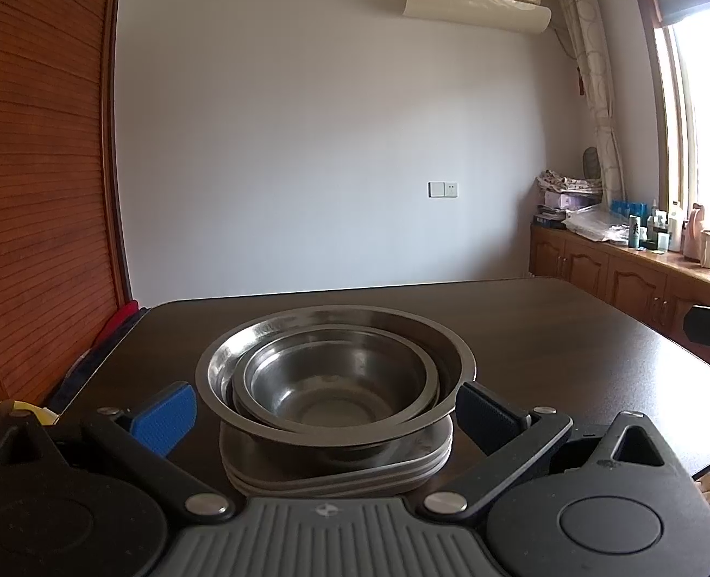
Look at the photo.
what depth is the spot at (203, 419) at
Roughly is fine. Tell me briefly.
The spot at (203, 419) sits about 1 foot away.
Less than 10 feet from the camera: is that where the spot at (352, 113) is?
yes
How far into the scene is the spot at (294, 11), counting from the camera? Roughly is fine. Tell me briefly.
About 6 feet.
Please give distance of the spot at (203, 419) from the spot at (294, 11). Roughly is fine. Tell me briefly.
Looks like 7 feet.
From this vantage point, how far off is the spot at (440, 68)? Roughly is fine. Tell me briefly.
I'd say 6 feet.
